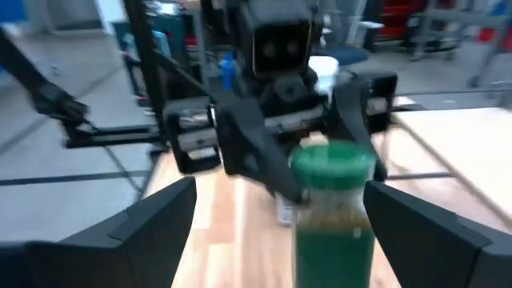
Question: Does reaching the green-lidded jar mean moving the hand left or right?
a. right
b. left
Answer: a

